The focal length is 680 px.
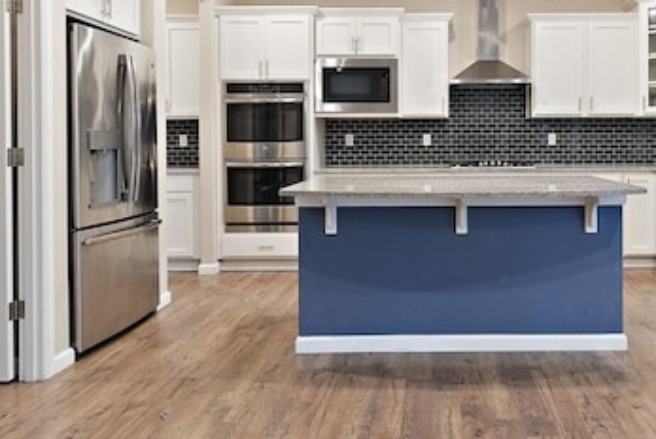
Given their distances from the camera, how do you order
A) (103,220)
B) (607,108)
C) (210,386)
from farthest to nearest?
(607,108) → (103,220) → (210,386)

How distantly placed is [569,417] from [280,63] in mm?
4096

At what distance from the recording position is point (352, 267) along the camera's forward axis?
149 inches

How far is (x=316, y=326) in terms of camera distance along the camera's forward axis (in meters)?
3.85

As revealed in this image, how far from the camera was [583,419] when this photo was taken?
275 cm

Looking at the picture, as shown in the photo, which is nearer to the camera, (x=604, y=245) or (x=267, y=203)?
(x=604, y=245)

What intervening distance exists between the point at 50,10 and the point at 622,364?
11.0 ft

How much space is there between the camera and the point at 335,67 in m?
6.01

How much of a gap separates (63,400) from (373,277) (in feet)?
5.07

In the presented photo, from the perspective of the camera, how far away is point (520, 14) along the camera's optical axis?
20.4 feet

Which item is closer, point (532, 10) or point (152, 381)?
point (152, 381)

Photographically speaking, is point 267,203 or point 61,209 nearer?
point 61,209

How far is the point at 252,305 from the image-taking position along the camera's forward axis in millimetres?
5011

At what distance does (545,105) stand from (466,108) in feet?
2.60

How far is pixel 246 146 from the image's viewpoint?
19.7 ft

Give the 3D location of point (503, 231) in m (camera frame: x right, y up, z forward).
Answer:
(0.96, -0.07, 3.66)

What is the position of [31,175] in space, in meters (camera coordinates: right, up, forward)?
(-1.39, 0.23, 3.49)

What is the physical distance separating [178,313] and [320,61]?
8.10 feet

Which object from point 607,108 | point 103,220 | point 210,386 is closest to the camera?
point 210,386

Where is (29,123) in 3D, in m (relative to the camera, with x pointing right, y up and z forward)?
(-1.40, 0.47, 3.47)

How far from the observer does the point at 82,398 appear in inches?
132

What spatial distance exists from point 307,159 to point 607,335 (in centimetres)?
312

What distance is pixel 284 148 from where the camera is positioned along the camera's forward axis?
598cm
